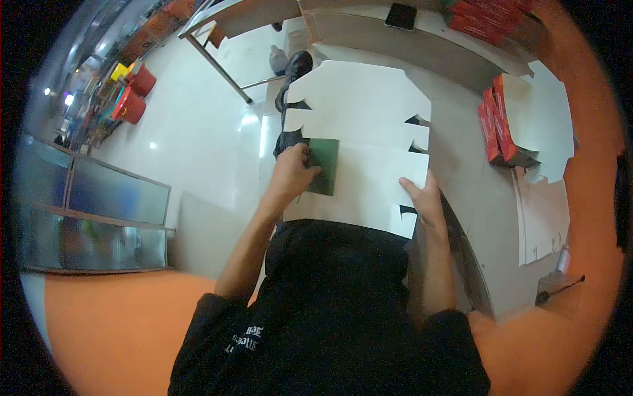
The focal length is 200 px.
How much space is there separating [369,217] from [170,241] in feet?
5.070

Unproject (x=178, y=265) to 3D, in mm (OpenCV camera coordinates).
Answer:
(-1098, 494, 1206)

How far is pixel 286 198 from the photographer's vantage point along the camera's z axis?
1.006ft

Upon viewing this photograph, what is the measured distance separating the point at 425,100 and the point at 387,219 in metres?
0.267

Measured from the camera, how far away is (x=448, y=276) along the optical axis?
1.058 ft

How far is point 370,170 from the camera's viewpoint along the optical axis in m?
0.397

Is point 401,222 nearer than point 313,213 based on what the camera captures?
Yes

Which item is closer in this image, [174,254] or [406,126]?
[406,126]

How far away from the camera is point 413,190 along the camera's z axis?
335mm

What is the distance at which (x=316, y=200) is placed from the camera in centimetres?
42.2

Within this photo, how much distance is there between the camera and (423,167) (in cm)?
35.5

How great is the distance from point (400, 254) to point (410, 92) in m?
0.350

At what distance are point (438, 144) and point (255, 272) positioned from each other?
0.521 meters

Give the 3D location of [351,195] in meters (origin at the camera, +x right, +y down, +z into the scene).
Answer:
(0.062, -0.011, 0.413)

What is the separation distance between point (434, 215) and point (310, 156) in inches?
10.33

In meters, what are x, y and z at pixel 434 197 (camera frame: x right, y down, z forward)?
(0.202, -0.006, 0.323)

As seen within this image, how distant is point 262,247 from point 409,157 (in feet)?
1.061

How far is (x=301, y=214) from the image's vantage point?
0.428 m

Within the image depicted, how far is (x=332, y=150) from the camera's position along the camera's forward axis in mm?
373

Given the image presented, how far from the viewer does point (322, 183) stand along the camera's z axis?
390 mm
